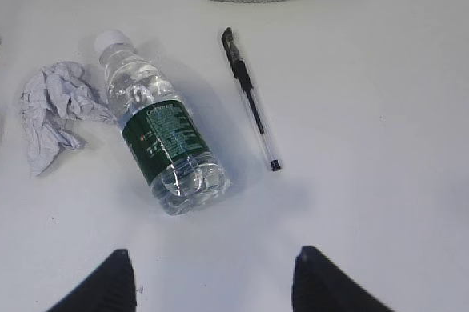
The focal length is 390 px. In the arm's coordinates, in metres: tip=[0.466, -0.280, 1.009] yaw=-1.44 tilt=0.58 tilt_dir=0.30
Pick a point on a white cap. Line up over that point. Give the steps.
White cap: pixel (109, 38)
Going straight down, the gripper lands at: (234, 242)
Gap right in the picture ≈ -0.109 m
Gap up in the picture ≈ 0.184 m
Picture right, in the arm's axes = (cos(yaw), sin(yaw)) = (cos(-1.44), sin(-1.44)) = (0.130, -0.991)
Picture up, in the arm's axes = (-sin(yaw), cos(yaw)) = (0.991, 0.130)
Move = gap right · picture right + gap up · picture up = -0.109 · (0.130, -0.991) + 0.184 · (0.991, 0.130) = (0.168, 0.132) m
Goal = tip + move = (0.466, -0.280) + (0.168, 0.132) = (0.634, -0.148) m
Distance to move = √(0.168² + 0.132²) = 0.214 m
Lined up before the move (within 0.02 m)? 0.214 ≥ 0.02, so no
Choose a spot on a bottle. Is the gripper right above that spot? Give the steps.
Bottle: pixel (185, 176)
Going straight down, the gripper lands at: (234, 242)
Gap right in the picture ≈ -0.036 m
Gap up in the picture ≈ 0.052 m
Picture right, in the arm's axes = (cos(yaw), sin(yaw)) = (cos(-1.44), sin(-1.44)) = (0.130, -0.991)
Picture up, in the arm's axes = (-sin(yaw), cos(yaw)) = (0.991, 0.130)
Move = gap right · picture right + gap up · picture up = -0.036 · (0.130, -0.991) + 0.052 · (0.991, 0.130) = (0.047, 0.042) m
Goal = tip + move = (0.466, -0.280) + (0.047, 0.042) = (0.513, -0.238) m
Distance to move = √(0.047² + 0.042²) = 0.063 m
Lined up (within 0.02 m)? 0.063 ≥ 0.02, so no
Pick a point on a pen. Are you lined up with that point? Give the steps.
Pen: pixel (234, 59)
Going straight down, the gripper lands at: (234, 242)
Gap right in the picture ≈ 0.003 m
Gap up in the picture ≈ 0.174 m
Picture right, in the arm's axes = (cos(yaw), sin(yaw)) = (cos(-1.44), sin(-1.44)) = (0.130, -0.991)
Picture up, in the arm's axes = (-sin(yaw), cos(yaw)) = (0.991, 0.130)
Move = gap right · picture right + gap up · picture up = 0.003 · (0.130, -0.991) + 0.174 · (0.991, 0.130) = (0.173, 0.020) m
Goal = tip + move = (0.466, -0.280) + (0.173, 0.020) = (0.639, -0.260) m
Distance to move = √(0.173² + 0.020²) = 0.174 m
Lined up (within 0.02 m)? 0.174 ≥ 0.02, so no
